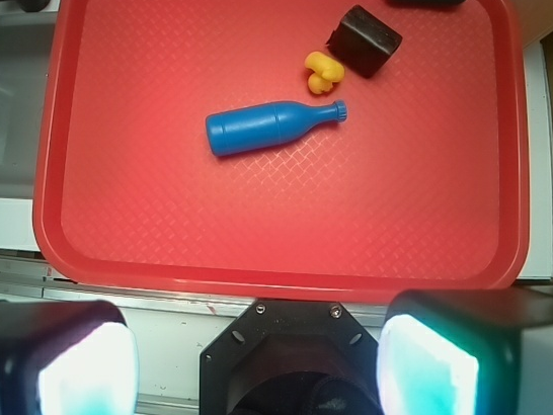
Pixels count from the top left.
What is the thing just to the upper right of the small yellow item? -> It is a dark, blocky object that looks black or very dark brown.
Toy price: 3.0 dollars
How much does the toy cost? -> 3.0 dollars
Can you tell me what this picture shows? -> A red tray seen from above holds a blue toy bottle, a small yellow object and dark blocky items, with black gripper parts and glowing lights at the bottom edge.
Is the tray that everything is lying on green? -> No, the tray is red.
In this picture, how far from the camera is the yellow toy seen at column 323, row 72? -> 30.2 centimetres
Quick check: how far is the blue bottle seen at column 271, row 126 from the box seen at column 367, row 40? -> 11.1 centimetres
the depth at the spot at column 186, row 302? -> 30.6 centimetres
